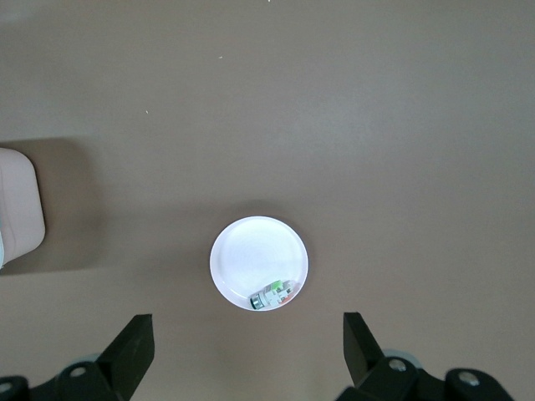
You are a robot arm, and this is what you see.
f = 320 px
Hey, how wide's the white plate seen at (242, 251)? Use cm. 19 centimetres
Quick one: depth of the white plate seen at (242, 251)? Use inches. 24 inches
